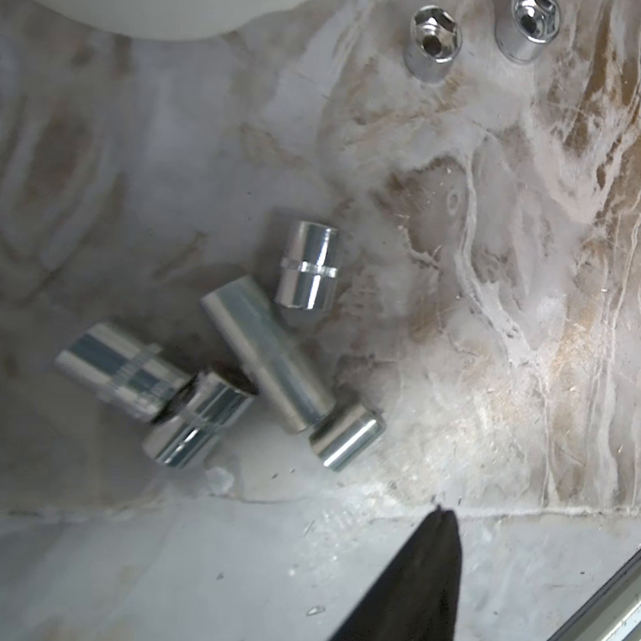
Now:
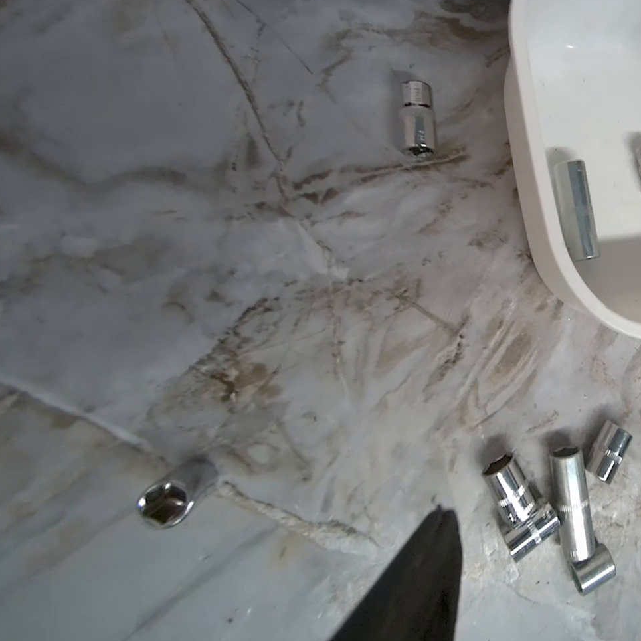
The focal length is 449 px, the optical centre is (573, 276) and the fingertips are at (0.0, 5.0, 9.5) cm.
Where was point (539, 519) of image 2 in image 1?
[204, 399]
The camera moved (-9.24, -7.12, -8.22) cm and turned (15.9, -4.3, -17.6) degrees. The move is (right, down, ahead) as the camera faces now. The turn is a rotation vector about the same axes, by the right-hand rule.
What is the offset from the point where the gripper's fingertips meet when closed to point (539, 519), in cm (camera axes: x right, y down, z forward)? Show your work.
Match in image 1: (204, 399)
Lens distortion: small
Without the rotation = (204, 399) rotated by (-15.9, 4.3, 17.6) degrees = (192, 411)
Shift in x = 192 − 539 = -347 px
Pixels from centre = 192 − 573 = -381 px
Depth = (focal length × move right − pixels from centre × move ahead) / shift = (449 × (-9.24) − (-381) × (-8.22)) / (-347) = (-4148.76 − 3131.82) / (-347) = -7280.58 / (-347) = 21.0 cm
Right of the camera ≈ -1.6 cm
Down from the camera ≈ 10.6 cm
From the fingertips = (right, down, depth) − fingertips = (-1.6, 10.6, 21.0) − (0.0, 5.0, 9.5) = (-1.6, 5.6, 11.5) cm
Between the fingers? no
